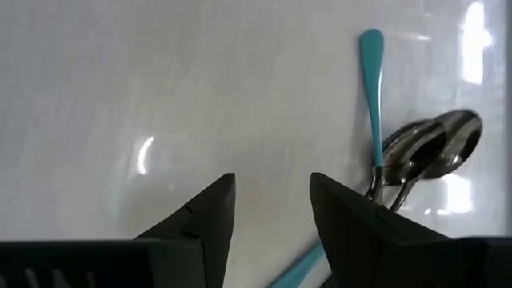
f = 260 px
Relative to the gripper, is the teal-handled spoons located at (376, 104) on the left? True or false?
false
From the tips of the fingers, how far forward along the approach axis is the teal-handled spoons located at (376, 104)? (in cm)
Around 8.7 cm to go.
